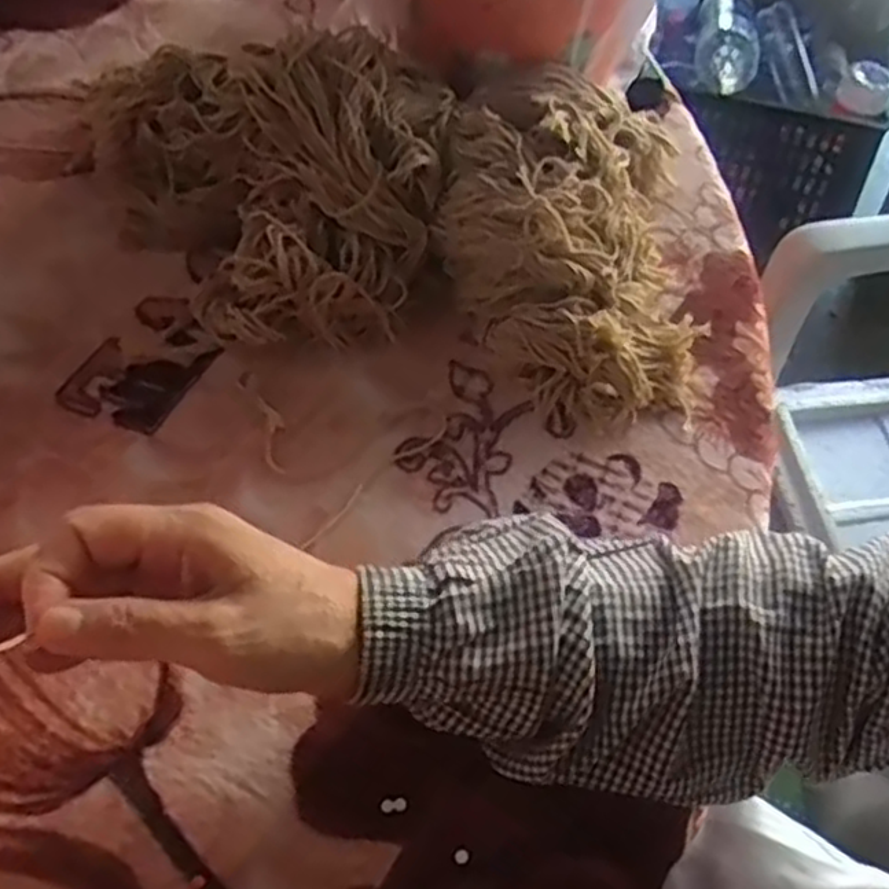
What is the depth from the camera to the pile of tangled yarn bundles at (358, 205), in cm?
48.5
